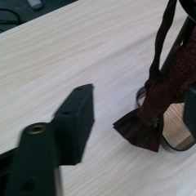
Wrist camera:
Is the spot at <16, 109> more remote from the camera than the spot at <21, 168>? Yes or no? Yes.
Need the farther of the spot at <99, 176> and the spot at <114, 52> from the camera. It would be the spot at <114, 52>.
Identify the one closer to the camera: the spot at <34, 84> or the spot at <96, 184>. That's the spot at <96, 184>.
